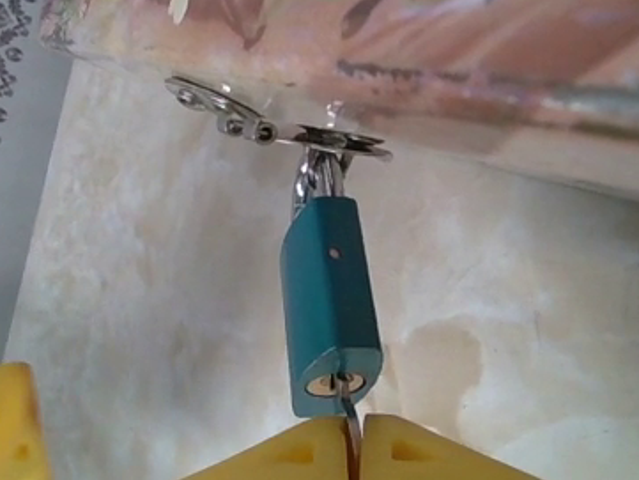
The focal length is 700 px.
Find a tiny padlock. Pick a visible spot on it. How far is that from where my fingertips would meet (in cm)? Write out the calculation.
Where the fingertips would meet: at (346, 453), depth ≈ 9.3 cm
Tiny padlock: at (328, 293), depth ≈ 9.3 cm
Ahead = object depth - fingertip depth = 9.3 - 9.3 = 0.0 cm
Right of the fingertips ≈ -0.2 cm
Down from the fingertips ≈ -2.2 cm
Total distance = √(ahead² + right² + down²) = √(0.0² + (-0.2)² + (-2.2)²) = 2.2 cm
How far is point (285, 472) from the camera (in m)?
0.075
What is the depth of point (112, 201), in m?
0.411
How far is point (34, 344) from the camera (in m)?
0.499
